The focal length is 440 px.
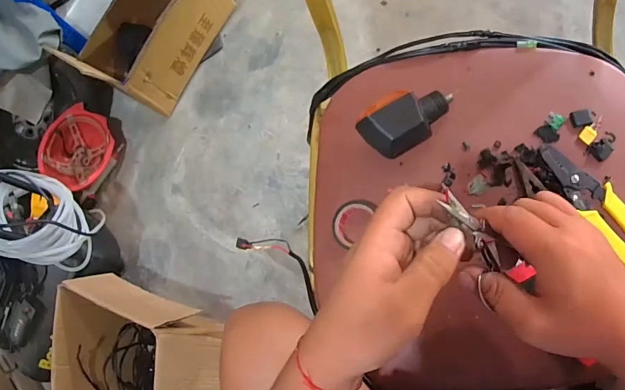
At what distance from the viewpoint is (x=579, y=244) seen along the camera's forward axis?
0.23 m

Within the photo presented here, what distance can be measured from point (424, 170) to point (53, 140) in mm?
1095

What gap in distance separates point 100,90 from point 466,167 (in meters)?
1.17

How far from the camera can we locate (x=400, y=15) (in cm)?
100.3

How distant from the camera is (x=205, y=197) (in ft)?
3.52

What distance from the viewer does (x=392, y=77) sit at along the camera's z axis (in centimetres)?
48.9

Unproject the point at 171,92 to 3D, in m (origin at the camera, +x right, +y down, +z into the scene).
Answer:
(-0.401, -0.265, 1.136)

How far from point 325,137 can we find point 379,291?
0.28 meters

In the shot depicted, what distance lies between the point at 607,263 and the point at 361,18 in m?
0.95

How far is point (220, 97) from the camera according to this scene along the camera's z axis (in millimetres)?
1116

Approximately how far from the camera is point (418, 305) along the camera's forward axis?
238 millimetres

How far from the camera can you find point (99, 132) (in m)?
1.17

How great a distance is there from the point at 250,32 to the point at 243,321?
3.012ft

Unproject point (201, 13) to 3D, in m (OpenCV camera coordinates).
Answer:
(-0.326, -0.473, 1.096)

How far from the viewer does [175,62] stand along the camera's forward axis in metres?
1.10

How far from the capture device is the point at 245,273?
98.0 cm

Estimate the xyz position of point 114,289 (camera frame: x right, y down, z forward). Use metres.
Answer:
(-0.416, 0.195, 0.814)

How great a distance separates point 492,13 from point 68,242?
110.6 cm
